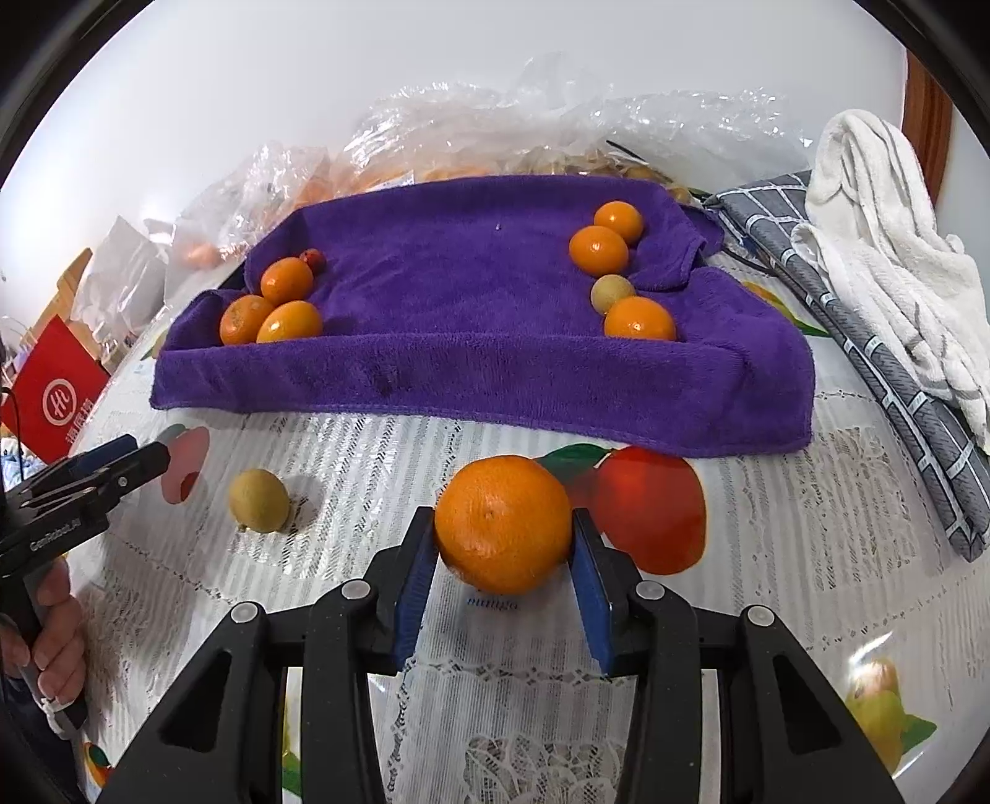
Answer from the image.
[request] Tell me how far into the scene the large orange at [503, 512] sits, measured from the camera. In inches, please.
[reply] 3.8 in
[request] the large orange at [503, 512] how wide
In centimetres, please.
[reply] 3.8 cm
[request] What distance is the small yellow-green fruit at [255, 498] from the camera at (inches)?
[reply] 4.9 in
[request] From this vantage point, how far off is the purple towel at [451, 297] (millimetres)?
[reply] 213 mm
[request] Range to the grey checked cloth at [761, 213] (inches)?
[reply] 8.1 in
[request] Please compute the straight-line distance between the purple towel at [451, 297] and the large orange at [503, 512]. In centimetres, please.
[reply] 15.3 cm
